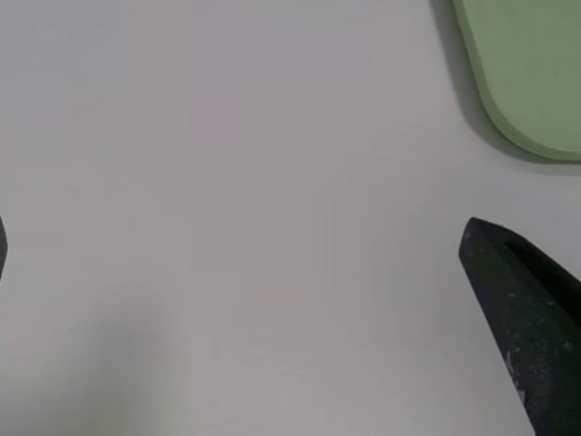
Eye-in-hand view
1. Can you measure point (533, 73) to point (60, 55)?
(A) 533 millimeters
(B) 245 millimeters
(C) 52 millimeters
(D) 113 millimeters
B
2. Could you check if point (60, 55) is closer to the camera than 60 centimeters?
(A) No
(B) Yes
B
